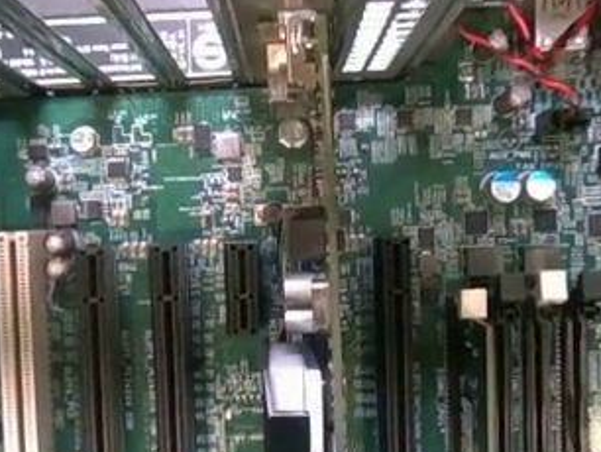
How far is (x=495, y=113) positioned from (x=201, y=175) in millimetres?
81

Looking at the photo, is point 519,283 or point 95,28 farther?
point 519,283

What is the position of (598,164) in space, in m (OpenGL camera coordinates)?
(0.079, 0.016, -0.215)

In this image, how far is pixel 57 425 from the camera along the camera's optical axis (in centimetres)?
21.0

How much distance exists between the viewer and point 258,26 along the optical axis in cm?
15.7

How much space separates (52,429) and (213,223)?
0.07 meters

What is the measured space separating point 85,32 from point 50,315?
85 mm

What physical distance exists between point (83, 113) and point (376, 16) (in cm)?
9.7

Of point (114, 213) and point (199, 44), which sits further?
point (114, 213)

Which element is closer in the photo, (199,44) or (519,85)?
(199,44)

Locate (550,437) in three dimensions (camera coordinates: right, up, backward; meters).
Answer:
(0.068, -0.058, -0.215)

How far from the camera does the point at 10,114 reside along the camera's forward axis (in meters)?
0.21

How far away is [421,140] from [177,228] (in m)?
0.07

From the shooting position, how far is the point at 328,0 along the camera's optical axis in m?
0.14

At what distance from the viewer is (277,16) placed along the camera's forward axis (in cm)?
15.2

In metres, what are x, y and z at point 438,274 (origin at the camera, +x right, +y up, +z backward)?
(0.037, -0.013, -0.215)

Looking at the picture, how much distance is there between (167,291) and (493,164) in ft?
0.31

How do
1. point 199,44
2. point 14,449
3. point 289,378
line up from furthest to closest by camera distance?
1. point 14,449
2. point 199,44
3. point 289,378

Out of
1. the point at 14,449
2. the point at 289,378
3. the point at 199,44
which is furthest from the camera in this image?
the point at 14,449

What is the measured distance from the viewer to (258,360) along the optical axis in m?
0.21

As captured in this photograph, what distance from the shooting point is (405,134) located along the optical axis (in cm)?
21.5

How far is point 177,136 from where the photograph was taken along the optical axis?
0.21 metres

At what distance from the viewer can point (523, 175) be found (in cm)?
21.4
